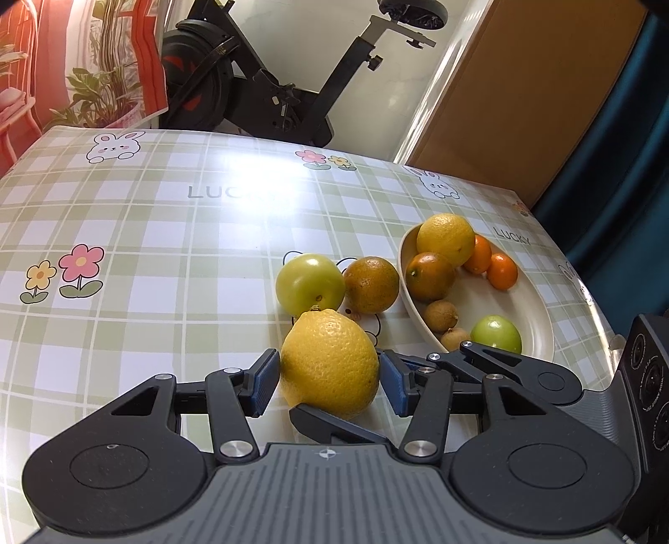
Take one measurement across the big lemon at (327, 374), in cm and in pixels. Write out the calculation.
True size ~ 4.7 cm
Edges: (320, 409), (341, 314)
Apparent size = sqrt((341 - 320)**2 + (409 - 314)**2) = 97 px
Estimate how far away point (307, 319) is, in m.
0.15
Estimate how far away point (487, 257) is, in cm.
29.7
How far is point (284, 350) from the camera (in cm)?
14.8
